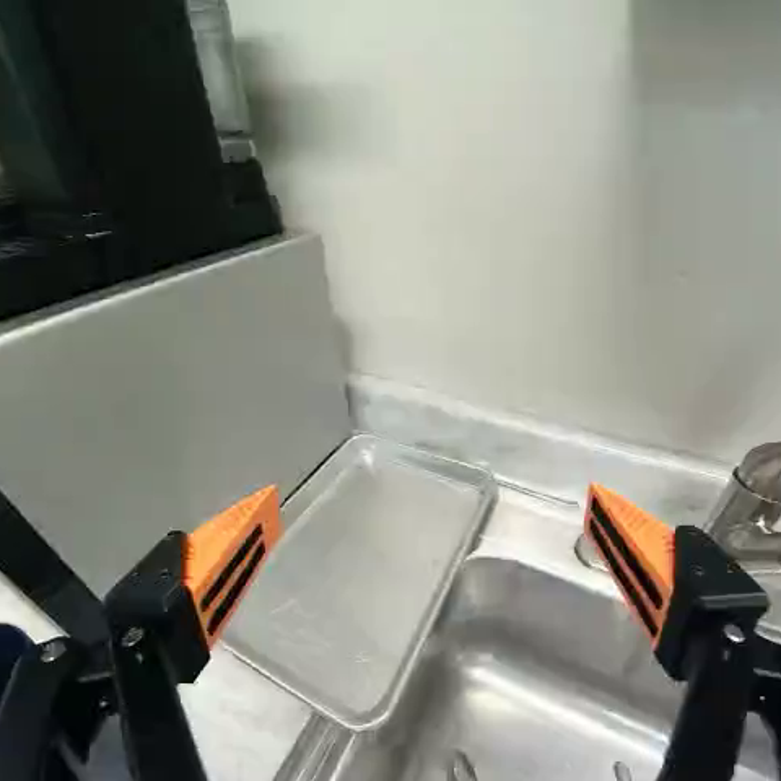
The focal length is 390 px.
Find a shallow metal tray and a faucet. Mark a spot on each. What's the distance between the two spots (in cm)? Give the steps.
Shallow metal tray: pixel (334, 622), depth ≈ 38.8 cm
Faucet: pixel (770, 479), depth ≈ 31.3 cm
Difference across the image ≈ 40.8 cm
Depth difference = 38.8 - 31.3 = 7.5 cm
Distance = √(difference across the image² + depth difference²) = √(40.8² + 7.5²) = 41.5 cm
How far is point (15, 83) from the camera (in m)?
0.20
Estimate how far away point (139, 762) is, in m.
0.08
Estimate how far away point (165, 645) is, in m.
0.11
